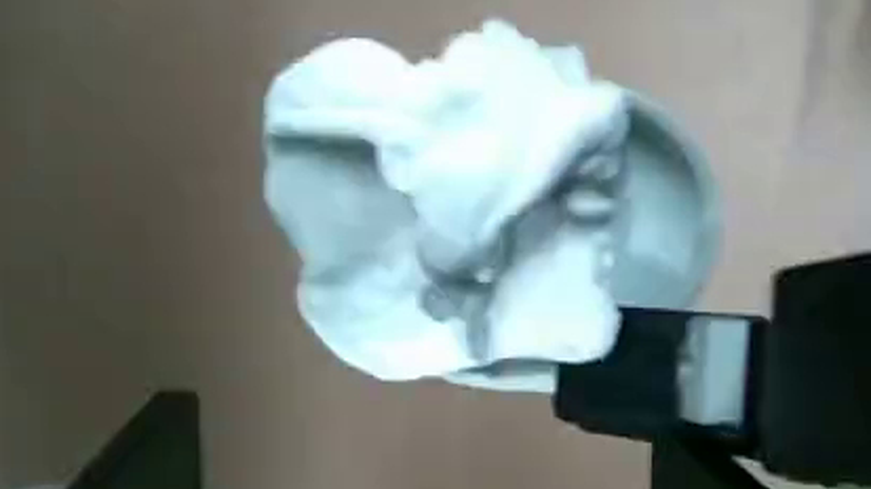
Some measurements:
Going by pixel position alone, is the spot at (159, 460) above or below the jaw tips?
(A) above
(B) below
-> (B) below
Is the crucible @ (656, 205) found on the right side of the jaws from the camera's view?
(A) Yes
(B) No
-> (A) Yes
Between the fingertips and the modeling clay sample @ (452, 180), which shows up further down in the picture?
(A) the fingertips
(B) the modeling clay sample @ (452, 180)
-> (A) the fingertips
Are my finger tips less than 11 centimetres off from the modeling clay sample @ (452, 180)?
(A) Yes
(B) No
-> (A) Yes
